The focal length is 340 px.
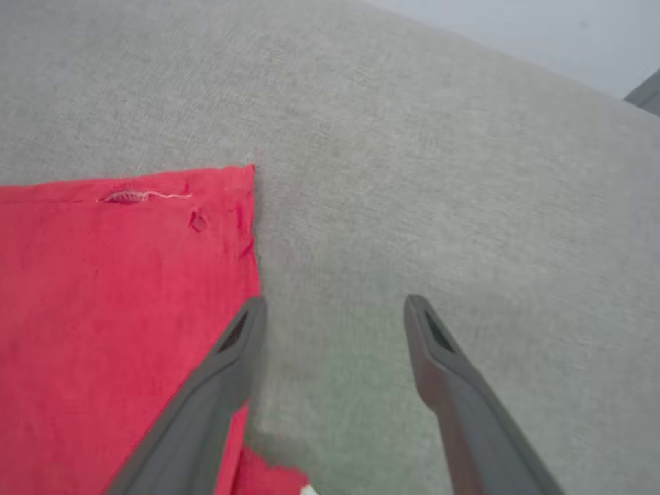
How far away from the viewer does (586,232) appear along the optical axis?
0.737ft

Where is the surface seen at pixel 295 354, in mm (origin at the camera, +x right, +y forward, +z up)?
(-18, 182, -57)

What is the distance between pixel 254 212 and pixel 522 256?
0.166 metres

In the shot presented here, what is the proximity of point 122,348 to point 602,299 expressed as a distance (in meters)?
0.281

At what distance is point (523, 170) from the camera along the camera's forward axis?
230 millimetres

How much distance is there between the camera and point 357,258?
19.8 cm

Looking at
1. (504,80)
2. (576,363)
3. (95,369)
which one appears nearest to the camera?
(95,369)

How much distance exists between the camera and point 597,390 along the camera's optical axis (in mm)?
199

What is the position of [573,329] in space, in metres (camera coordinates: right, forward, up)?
(0.148, 0.206, -0.050)

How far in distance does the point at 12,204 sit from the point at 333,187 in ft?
0.591

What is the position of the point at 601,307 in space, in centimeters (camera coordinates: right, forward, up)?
(17.1, 21.3, -3.8)

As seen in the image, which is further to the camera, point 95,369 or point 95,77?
point 95,77

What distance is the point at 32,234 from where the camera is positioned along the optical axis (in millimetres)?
178

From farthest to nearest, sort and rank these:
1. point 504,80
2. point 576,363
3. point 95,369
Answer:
point 504,80 > point 576,363 > point 95,369

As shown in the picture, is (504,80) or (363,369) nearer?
(363,369)

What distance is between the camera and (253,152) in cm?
20.9

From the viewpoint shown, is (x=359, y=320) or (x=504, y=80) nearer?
(x=359, y=320)

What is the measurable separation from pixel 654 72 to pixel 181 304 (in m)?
0.531

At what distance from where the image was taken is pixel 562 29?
354 mm

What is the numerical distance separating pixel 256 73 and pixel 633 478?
0.340m

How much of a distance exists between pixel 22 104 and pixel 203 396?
24.3 cm

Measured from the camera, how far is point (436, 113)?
0.234 m

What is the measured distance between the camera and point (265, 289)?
0.189 m
